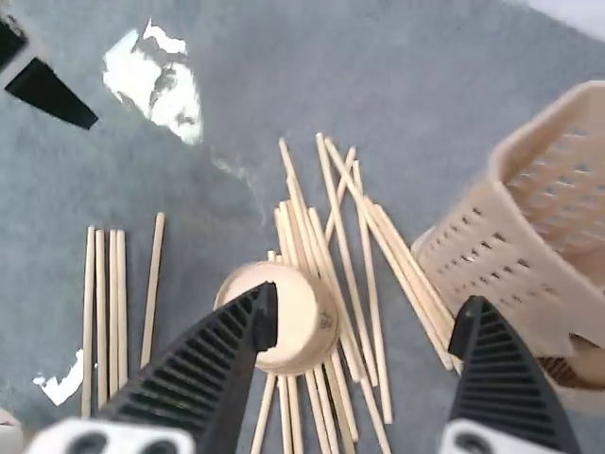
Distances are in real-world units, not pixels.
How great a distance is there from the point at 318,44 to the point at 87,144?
21.5cm

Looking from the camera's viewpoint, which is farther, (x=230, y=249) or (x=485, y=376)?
(x=230, y=249)

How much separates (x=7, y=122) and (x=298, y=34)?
10.26 inches

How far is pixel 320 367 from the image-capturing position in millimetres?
300

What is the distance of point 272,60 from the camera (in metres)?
0.377

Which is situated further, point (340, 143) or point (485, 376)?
point (340, 143)

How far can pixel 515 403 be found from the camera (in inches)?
3.34

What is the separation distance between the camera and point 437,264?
0.285 m

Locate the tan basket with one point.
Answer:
[539, 228]

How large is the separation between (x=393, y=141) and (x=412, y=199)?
0.173 feet

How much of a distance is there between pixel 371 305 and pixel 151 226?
0.588ft

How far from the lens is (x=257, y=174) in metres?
0.346

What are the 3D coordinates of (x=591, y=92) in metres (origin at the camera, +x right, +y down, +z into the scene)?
(0.121, -0.059, 0.185)

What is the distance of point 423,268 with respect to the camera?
0.315 m

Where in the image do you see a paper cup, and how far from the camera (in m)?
(290,317), 0.210 m

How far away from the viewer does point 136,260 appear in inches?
12.82

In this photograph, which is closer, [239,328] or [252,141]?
[239,328]

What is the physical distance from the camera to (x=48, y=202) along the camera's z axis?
339 millimetres

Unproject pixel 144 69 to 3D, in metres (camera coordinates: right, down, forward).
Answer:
(-0.147, -0.138, 0.374)
